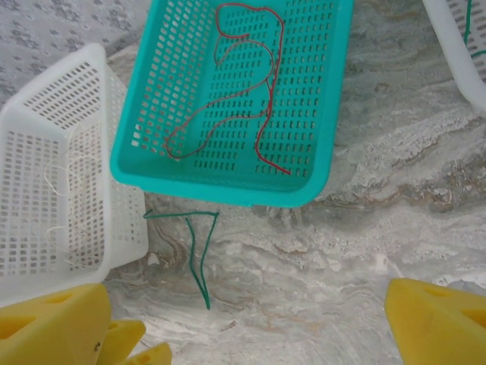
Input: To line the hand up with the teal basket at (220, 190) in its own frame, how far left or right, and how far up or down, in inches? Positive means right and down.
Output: -0.9, 2.1
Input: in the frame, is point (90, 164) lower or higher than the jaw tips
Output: higher
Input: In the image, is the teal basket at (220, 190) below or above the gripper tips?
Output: above
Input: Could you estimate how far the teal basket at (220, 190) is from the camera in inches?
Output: 11.0
